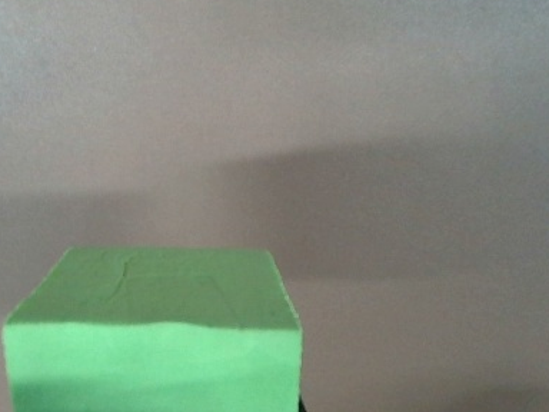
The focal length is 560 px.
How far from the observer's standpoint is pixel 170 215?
10.58 inches

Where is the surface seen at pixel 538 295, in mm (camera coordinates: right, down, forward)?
(134, 46, 302)

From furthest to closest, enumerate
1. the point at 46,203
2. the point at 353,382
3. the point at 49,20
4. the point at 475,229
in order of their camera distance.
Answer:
the point at 353,382, the point at 475,229, the point at 46,203, the point at 49,20

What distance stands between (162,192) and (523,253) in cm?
18.3

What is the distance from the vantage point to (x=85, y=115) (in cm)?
24.9

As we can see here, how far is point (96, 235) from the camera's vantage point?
268 millimetres

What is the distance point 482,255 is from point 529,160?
2.00 inches

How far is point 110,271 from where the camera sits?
13.2 centimetres

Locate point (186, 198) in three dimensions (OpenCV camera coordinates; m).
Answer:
(-0.043, -0.004, 0.267)

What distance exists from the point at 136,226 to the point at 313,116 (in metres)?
0.10

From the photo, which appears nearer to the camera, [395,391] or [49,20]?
[49,20]

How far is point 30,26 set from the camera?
23.4 cm

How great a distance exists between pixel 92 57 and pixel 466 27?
0.17m

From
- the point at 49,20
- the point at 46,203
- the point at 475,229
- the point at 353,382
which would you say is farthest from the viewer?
the point at 353,382

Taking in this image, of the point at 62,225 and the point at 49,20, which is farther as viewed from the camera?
the point at 62,225

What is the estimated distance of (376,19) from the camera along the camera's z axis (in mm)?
250

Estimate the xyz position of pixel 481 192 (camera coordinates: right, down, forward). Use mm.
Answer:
(98, -6, 281)

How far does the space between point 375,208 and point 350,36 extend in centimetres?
8.2

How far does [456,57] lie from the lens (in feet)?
0.85

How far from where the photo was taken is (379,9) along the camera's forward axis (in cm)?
24.9

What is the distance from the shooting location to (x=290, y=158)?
266 mm

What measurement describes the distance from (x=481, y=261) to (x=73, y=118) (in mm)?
212
